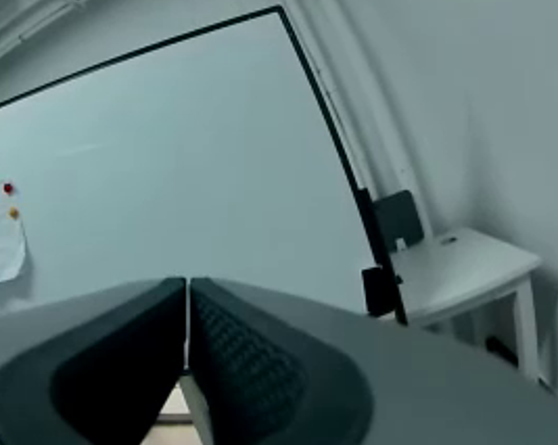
### Which of these is closer to the viewer: point (439, 291) or point (113, 212)?
Point (113, 212)

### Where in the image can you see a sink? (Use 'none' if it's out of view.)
none

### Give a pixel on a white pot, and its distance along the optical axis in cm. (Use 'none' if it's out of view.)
none

